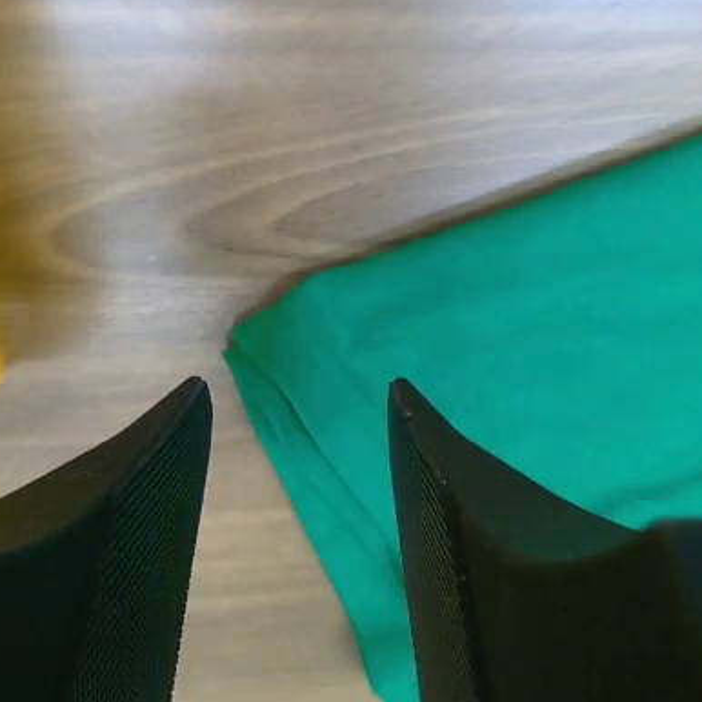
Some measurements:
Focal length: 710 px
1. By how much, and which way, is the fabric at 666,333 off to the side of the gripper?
10.1cm right
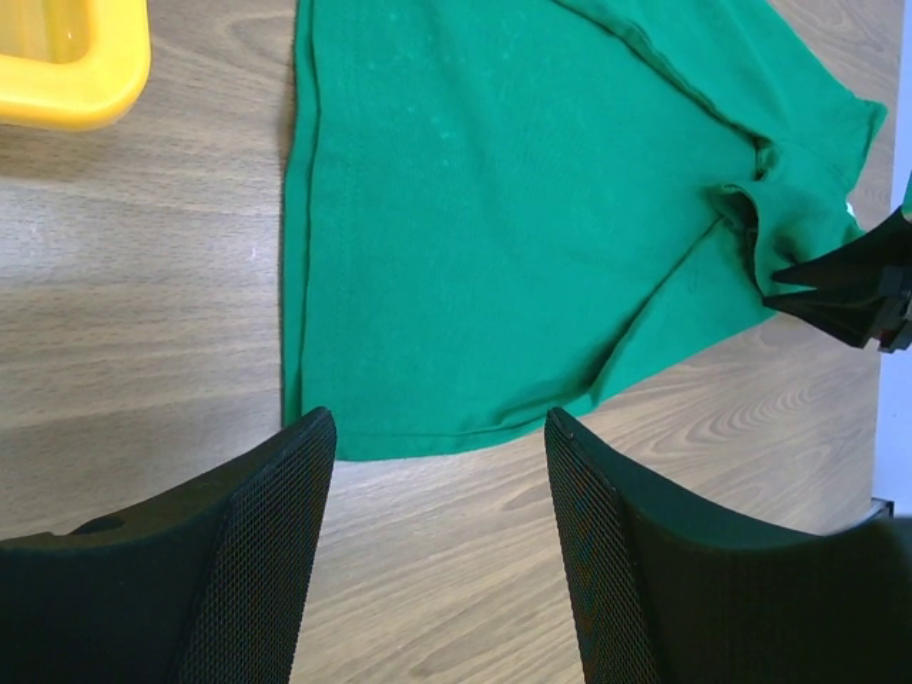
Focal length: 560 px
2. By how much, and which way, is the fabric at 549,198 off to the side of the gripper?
5.6cm right
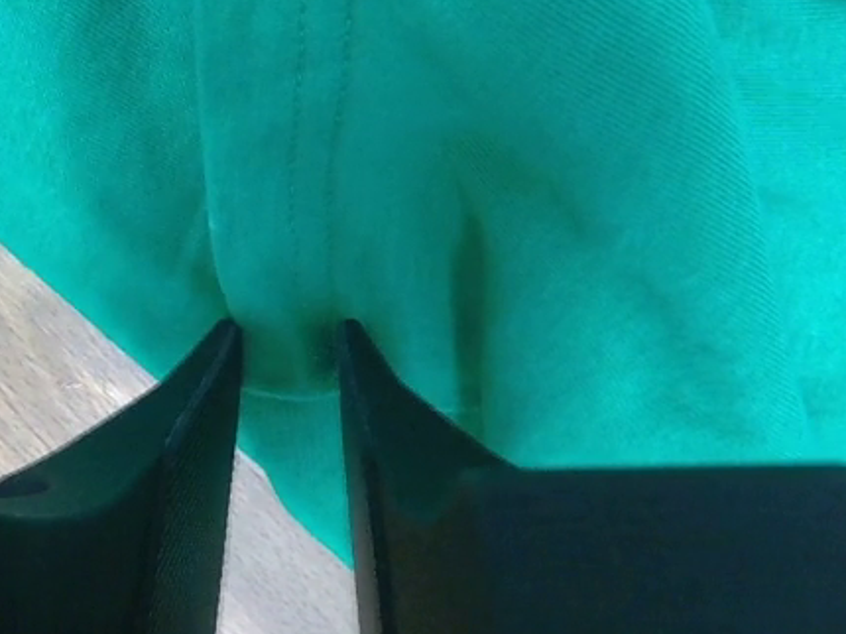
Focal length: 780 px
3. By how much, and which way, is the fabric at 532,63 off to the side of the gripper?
3.5cm right
